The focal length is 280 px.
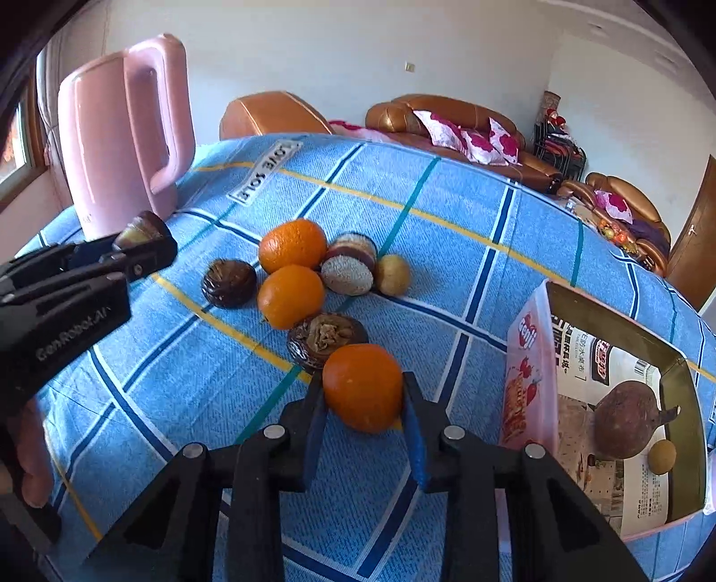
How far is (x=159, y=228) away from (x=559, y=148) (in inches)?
153.03

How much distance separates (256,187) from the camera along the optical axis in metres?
0.25

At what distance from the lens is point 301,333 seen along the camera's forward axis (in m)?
0.14

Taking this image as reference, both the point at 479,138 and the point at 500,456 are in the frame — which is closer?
the point at 500,456

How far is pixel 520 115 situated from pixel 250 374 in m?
4.10

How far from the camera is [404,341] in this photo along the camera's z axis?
160 millimetres

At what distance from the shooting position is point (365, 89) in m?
1.77

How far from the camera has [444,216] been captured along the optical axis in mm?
212

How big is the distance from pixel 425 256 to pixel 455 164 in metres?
0.11

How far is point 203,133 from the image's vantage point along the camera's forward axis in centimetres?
146.8

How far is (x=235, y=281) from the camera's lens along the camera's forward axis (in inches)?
6.18

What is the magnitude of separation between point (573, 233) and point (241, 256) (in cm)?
29.0

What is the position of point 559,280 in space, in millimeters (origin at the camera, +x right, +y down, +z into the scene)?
(162, -23, 183)

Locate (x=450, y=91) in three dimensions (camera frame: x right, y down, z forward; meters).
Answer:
(0.894, -2.182, 2.018)

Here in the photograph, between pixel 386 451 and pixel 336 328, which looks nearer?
pixel 386 451

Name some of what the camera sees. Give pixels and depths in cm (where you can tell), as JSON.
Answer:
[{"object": "small yellow fruit", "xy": [393, 274], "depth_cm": 17.1}, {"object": "brown fruit", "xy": [627, 419]}, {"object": "open pink box", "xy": [533, 376], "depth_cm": 11.3}]

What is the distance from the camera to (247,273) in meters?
0.16

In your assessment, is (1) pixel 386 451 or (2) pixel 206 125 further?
(2) pixel 206 125
